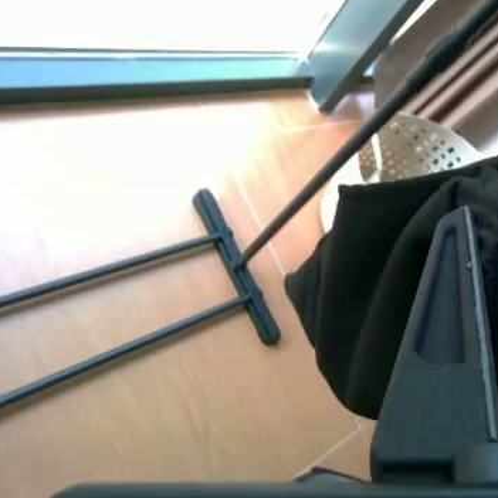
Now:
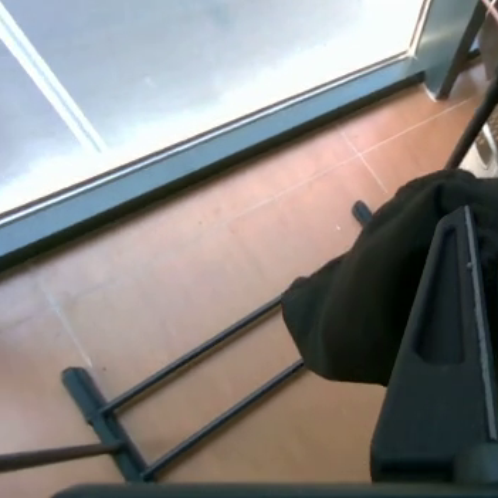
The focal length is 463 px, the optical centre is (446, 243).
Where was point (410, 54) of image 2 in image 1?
[301, 56]
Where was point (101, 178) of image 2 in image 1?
out of view
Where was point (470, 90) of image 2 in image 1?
[355, 112]
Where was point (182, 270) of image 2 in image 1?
out of view
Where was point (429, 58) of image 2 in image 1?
[321, 66]
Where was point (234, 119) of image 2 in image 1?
[60, 48]
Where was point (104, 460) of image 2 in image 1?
out of view
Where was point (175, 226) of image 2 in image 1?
out of view
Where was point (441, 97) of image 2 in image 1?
[325, 110]
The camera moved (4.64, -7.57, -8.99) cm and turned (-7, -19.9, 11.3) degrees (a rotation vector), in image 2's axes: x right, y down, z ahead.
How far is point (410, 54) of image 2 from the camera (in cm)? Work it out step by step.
Same point in image 1: (301, 56)
Lens distortion: small
Without the rotation = (301, 56) rotated by (7, 19.9, -11.3) degrees = (424, 17)
Parallax in y = 17 − 54 = -37 px
Pixels from centre = 17 − 243 = -226 px
Depth = (focal length × move down − pixels from centre × move ahead) / parallax = (463 × (-7.57) − (-226) × (-8.99)) / (-37) = (-3504.91 − 2031.74) / (-37) = -5536.65 / (-37) = 149.6 cm
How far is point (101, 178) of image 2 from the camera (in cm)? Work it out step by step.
Same point in image 1: out of view, so can't triangulate
Depth by eye ≈ 111.1 cm
